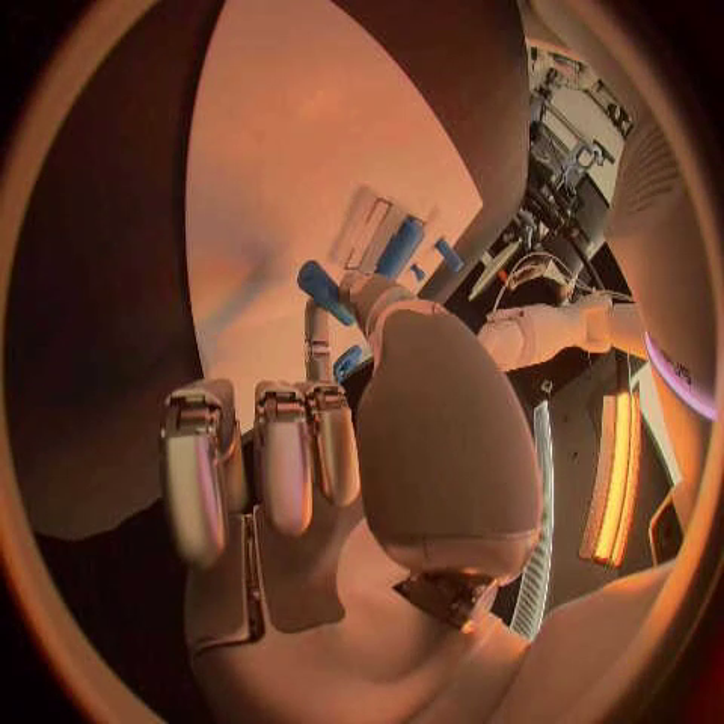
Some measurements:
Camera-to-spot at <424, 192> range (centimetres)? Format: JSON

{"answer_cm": 16.4}

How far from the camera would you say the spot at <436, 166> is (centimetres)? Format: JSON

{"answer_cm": 14.5}

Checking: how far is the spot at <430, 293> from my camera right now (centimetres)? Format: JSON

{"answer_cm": 49.0}

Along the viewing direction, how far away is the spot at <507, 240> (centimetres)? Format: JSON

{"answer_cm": 123.9}

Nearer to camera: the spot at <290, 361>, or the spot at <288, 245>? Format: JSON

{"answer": "spot at <288, 245>"}

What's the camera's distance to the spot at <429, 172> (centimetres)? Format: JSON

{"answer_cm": 14.7}

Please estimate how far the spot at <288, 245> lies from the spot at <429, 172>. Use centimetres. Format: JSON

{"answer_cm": 13.6}

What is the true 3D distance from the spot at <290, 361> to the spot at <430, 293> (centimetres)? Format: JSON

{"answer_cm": 39.5}

